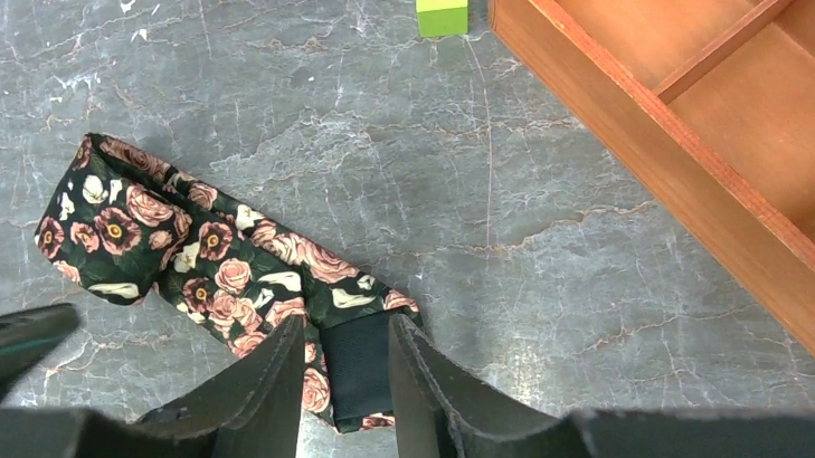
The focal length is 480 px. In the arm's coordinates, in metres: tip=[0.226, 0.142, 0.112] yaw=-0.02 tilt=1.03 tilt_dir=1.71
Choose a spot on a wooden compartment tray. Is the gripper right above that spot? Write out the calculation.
Wooden compartment tray: at (690, 77)
Where the gripper would land: (399, 326)
Error right in the image: about 0.129 m
Error up in the image: about 0.104 m
Image right, in the arm's axes = (cos(yaw), sin(yaw)) = (cos(-0.02), sin(-0.02)) = (1.000, -0.020)
Image up, in the arm's axes = (-sin(yaw), cos(yaw)) = (0.020, 1.000)
Move = error right * image right + error up * image up = 0.129 * (1.000, -0.020) + 0.104 * (0.020, 1.000) = (0.131, 0.101) m
Goal = tip + move = (0.226, 0.142) + (0.131, 0.101) = (0.357, 0.243) m
Distance to move = sqrt(0.131^2 + 0.101^2) = 0.165 m
Lined up (within 0.02 m)? 0.165 >= 0.02, so no
